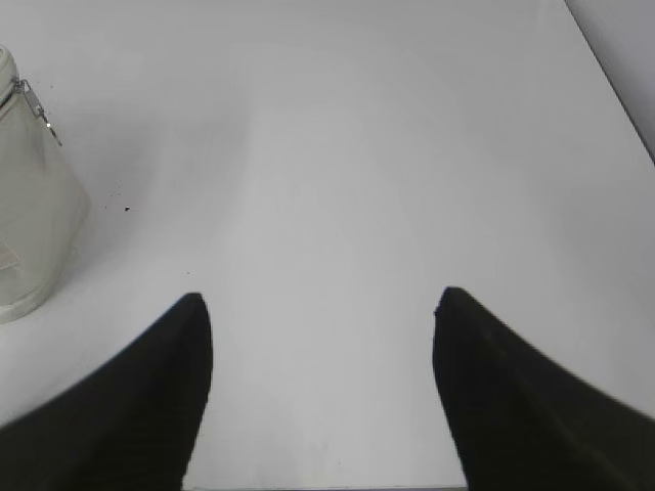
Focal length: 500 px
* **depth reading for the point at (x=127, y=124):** 50 centimeters
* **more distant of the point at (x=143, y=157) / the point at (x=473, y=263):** The point at (x=143, y=157)
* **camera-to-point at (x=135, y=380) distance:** 8 centimeters
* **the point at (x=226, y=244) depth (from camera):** 41 centimeters
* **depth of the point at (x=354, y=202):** 44 centimeters
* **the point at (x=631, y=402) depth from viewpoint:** 33 centimeters
